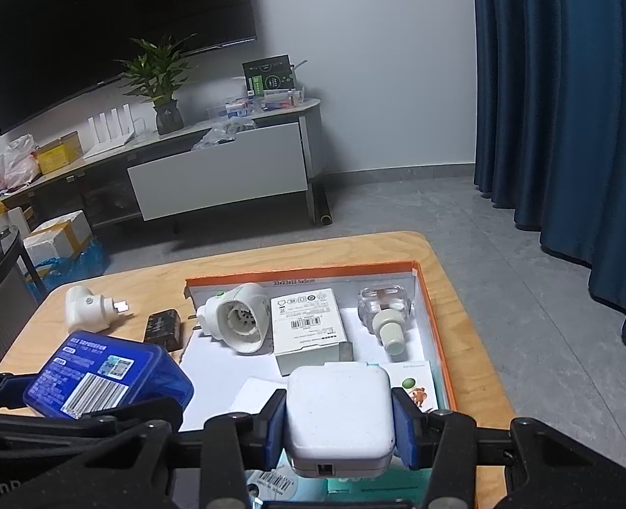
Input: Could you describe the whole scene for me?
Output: In the foreground, a black gripper holds a white rounded-square object over a wooden table where a shallow orange-edged box contains a white carton, plug-like items and other packages. A blue translucent container with a barcode label sits to the left. Behind the table are a grey tiled floor, a cabinet with a potted plant and clutter on it, a dark screen on the wall and blue curtains.
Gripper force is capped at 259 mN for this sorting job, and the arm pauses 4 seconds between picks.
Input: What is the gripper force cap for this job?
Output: The gripper force is capped at 259 mN.
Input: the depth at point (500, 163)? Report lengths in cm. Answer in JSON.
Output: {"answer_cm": 124.9}
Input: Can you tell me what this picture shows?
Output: A black gripper holds a small white rounded device above a wooden table with a shallow box of assorted small items, in a room with a long cabinet at the back.
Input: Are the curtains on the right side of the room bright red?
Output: No, the curtains on the right are dark blue.
